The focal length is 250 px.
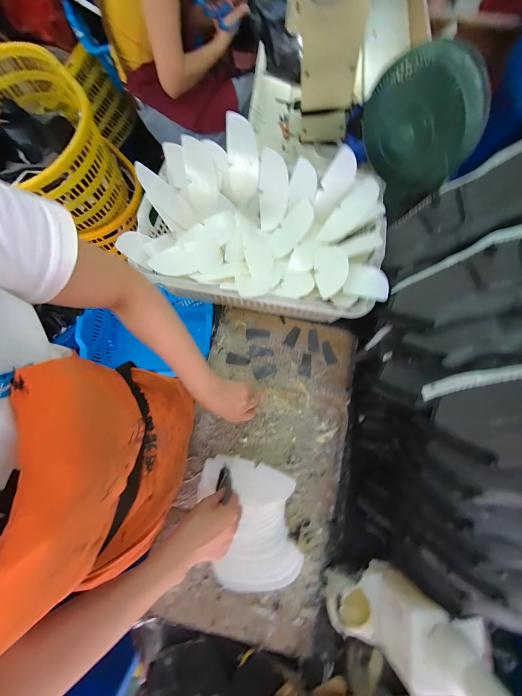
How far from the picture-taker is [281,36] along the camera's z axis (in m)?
0.832

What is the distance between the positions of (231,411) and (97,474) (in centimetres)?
25.9

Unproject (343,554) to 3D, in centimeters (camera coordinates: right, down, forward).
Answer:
(16.0, 39.8, 47.3)

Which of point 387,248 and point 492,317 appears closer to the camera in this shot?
point 492,317

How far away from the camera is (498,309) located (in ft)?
1.098

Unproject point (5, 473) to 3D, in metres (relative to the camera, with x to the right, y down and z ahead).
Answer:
(-0.158, 0.078, 0.152)

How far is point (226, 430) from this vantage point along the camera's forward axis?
1.734 feet

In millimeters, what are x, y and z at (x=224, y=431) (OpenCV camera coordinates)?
(-78, 180, 528)

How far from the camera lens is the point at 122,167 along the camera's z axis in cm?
108.5

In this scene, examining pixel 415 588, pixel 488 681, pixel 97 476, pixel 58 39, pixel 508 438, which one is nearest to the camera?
pixel 97 476

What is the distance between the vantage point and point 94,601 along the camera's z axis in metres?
0.283

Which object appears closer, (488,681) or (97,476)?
(97,476)

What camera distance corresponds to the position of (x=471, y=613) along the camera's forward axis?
361 mm

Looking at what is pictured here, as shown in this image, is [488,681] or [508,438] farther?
[488,681]

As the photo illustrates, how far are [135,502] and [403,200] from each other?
0.823 meters

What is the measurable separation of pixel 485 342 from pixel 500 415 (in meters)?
0.100

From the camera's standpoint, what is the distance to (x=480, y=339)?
332 mm

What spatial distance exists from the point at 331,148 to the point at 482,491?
3.023 ft

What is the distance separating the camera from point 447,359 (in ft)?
1.158

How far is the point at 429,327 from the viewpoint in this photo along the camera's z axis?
385 mm

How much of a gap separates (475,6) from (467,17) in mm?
63

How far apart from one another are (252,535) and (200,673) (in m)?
0.248

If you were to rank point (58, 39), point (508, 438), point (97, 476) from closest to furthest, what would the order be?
1. point (97, 476)
2. point (508, 438)
3. point (58, 39)
